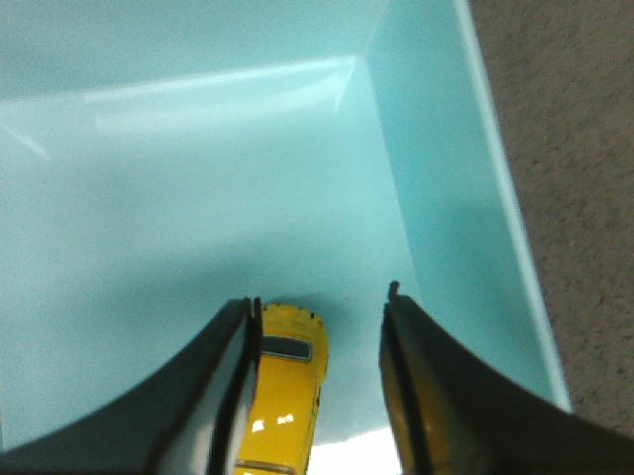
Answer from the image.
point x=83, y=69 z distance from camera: 25.5 centimeters.
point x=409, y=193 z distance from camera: 26.7 centimeters.
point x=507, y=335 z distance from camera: 19.5 centimeters.
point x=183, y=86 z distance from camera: 28.3 centimeters.
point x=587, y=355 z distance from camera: 27.7 centimeters.
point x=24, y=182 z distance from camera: 26.4 centimeters.
